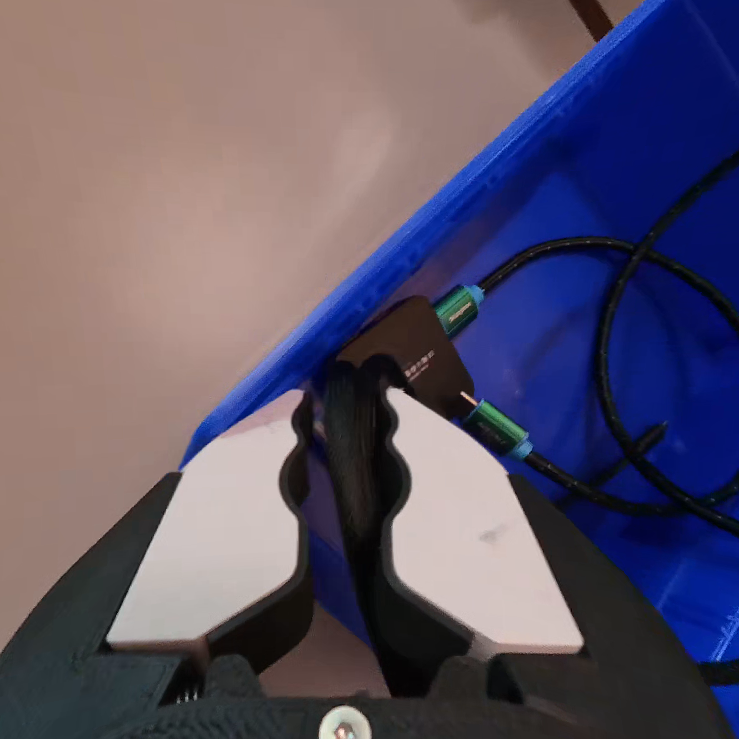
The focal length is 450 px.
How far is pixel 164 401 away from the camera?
0.629 ft

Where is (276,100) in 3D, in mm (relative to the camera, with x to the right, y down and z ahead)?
(-47, -128, 234)

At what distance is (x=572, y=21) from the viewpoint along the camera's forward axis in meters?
0.314

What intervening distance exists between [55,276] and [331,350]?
0.404ft

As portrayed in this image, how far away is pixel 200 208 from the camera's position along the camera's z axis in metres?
0.212

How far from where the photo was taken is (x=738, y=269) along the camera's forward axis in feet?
0.899

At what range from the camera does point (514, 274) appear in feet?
0.874

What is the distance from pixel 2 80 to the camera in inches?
7.56

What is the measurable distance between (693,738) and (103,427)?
0.201m

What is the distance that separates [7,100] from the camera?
19.1 cm

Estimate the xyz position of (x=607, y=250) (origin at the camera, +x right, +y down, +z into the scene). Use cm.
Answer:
(14.2, -6.8, 29.2)

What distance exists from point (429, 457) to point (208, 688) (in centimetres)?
6.1

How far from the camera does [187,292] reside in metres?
0.203

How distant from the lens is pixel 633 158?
27.1 cm

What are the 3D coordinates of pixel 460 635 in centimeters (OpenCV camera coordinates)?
(1.3, 3.9, 6.1)
